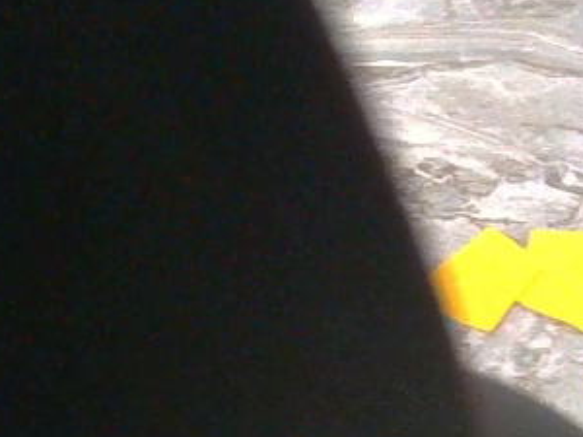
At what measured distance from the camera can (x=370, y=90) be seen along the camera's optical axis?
0.508 metres

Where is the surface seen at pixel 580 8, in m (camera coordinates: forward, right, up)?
(0.526, 0.204, 0.148)

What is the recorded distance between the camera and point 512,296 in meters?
0.374

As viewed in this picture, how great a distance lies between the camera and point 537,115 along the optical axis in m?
0.461

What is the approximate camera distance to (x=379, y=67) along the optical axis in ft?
1.715

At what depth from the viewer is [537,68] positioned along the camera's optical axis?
0.491 m

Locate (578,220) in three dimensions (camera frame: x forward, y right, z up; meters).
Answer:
(0.399, 0.155, -0.001)

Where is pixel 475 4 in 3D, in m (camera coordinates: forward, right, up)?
(0.551, 0.135, 0.156)

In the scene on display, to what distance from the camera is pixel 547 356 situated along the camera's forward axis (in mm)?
349

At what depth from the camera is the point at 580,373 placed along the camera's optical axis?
0.339m

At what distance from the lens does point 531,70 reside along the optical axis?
490 mm

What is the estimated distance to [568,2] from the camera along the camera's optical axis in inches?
20.95
